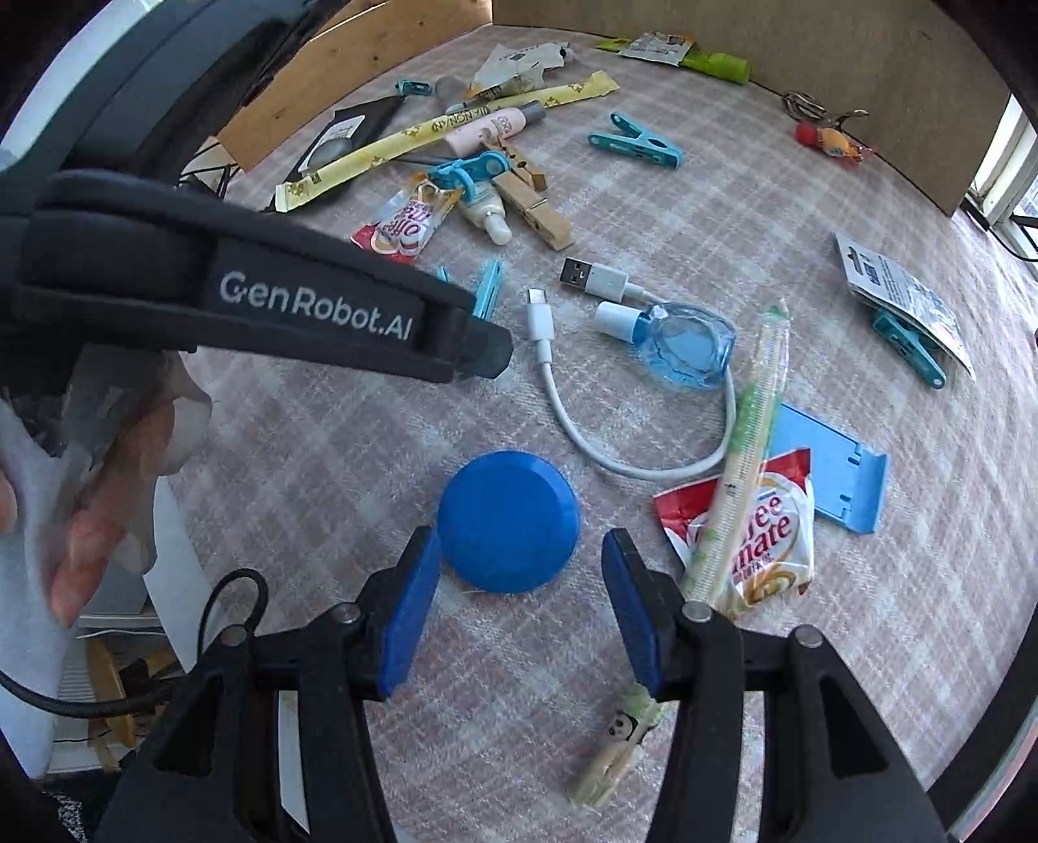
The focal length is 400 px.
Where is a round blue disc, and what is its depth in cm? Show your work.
Position in the image: (510, 519)
Edges: (508, 451), (508, 593)
Apparent span = 593 - 451 = 142 px
True span ≈ 4.9 cm
Depth = focal length · true span / apparent span = 400 · 4.9 / 142 = 13.8 cm
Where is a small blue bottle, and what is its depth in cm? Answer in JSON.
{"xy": [682, 344], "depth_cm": 13.9}
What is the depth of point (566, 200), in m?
0.18
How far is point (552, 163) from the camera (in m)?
0.19
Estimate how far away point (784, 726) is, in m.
0.05
